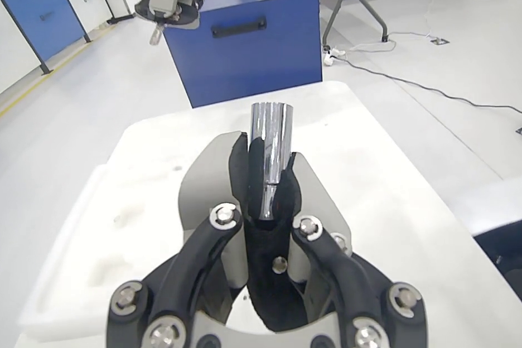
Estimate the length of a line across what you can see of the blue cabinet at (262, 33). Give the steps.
Physical span: about 40.1 cm
Opposite edges: (171, 53), (319, 21)
Span in the image = sqrt((319 - 171)^2 + (53 - 21)^2) = 151 px
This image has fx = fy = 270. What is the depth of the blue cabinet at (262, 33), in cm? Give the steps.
Distance = focal length * physical span / span in the image = 270 * 40.1 / 151 = 71.7 cm
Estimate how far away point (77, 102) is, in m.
2.546
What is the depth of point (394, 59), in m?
2.161
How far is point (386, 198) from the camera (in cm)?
39.4
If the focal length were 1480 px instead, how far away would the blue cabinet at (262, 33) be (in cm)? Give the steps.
Distance = focal length * physical span / span in the image = 1480 * 40.1 / 151 = 393.0 cm
